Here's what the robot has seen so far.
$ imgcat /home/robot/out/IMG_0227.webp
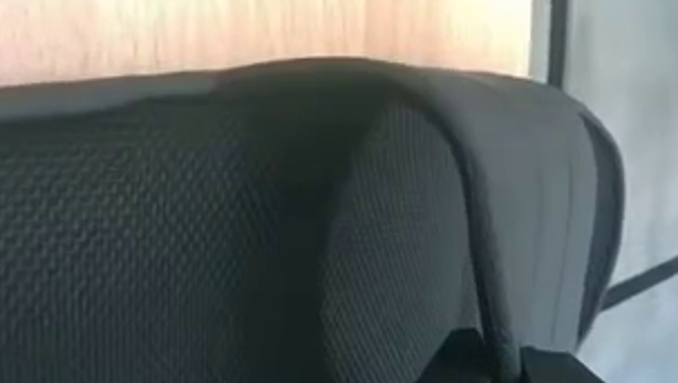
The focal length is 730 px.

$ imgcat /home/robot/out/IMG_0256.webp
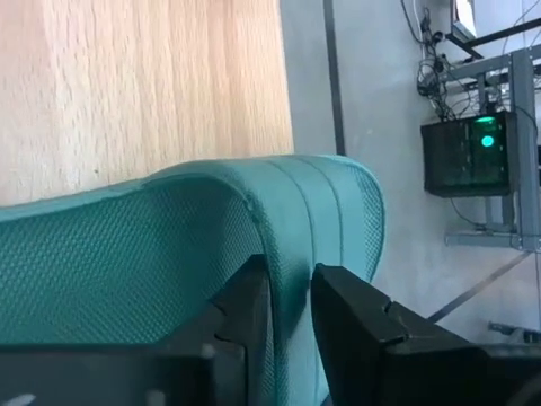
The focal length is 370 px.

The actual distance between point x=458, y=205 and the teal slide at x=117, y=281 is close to 3.079 meters.
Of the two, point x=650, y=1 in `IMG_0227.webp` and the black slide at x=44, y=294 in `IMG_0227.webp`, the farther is point x=650, y=1 in `IMG_0227.webp`.
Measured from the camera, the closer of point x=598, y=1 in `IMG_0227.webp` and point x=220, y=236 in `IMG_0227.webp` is point x=220, y=236 in `IMG_0227.webp`.
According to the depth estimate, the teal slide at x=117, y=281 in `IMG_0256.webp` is 0.112 meters from the camera.
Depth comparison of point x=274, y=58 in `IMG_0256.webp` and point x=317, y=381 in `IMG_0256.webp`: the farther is point x=274, y=58 in `IMG_0256.webp`.
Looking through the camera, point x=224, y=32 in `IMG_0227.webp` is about 0.139 meters away.
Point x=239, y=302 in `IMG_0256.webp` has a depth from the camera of 0.073 meters.
